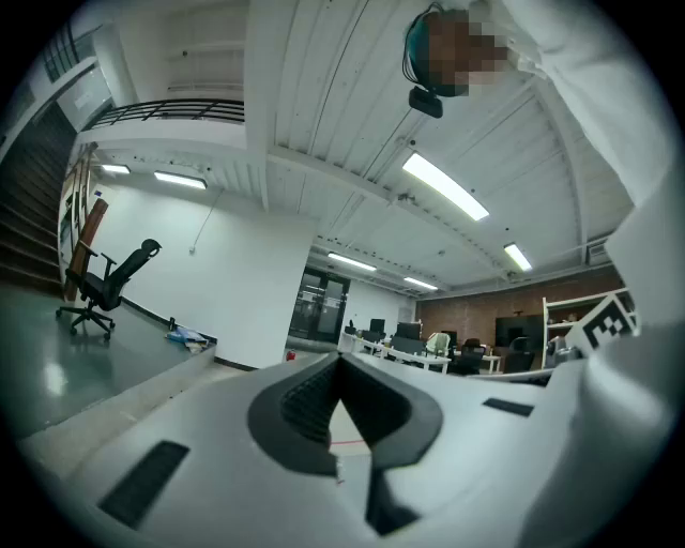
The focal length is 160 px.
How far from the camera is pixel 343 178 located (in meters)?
1.71

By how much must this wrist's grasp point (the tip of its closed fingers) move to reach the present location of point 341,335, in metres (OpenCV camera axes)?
(-0.045, 1.804, 4.661)

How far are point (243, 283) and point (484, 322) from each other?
5.69 metres

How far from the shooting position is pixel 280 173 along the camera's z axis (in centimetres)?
195.5

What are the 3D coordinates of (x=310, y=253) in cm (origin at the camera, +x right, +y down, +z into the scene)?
(-83.2, -56.5, 410.4)

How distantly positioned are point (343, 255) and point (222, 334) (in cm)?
260.8

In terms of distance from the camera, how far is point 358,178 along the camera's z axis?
70.23 inches

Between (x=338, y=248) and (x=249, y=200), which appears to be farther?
(x=338, y=248)

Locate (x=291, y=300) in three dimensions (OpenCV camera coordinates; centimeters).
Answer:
(-81.8, 40.3, 248.9)

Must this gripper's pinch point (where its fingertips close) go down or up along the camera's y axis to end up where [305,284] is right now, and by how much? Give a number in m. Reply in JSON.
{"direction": "down", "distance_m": 0.214}

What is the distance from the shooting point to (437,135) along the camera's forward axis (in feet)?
3.58

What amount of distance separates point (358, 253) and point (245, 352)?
120.86 inches

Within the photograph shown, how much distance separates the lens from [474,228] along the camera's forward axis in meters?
2.13

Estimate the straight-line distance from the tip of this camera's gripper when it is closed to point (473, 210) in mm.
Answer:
2026

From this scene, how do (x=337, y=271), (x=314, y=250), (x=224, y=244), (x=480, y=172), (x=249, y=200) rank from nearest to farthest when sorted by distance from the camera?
(x=480, y=172) < (x=224, y=244) < (x=249, y=200) < (x=314, y=250) < (x=337, y=271)

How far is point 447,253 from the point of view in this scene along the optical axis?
10.038 ft

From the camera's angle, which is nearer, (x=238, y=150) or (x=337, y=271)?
(x=238, y=150)

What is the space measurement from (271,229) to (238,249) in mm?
633

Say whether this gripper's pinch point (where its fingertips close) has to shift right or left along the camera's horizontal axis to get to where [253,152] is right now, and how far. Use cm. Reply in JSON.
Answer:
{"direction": "left", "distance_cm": 99.5}

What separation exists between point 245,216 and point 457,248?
155.62 inches

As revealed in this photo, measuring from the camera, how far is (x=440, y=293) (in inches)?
192.82

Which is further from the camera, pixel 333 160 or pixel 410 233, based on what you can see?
pixel 410 233

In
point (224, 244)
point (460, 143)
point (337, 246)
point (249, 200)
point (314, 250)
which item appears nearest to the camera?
point (460, 143)

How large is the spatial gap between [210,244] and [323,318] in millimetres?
3464

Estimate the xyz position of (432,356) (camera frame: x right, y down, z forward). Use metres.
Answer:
(1.434, 1.314, 2.235)

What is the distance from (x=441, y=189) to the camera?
129.6cm

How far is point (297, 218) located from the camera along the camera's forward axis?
8.975ft
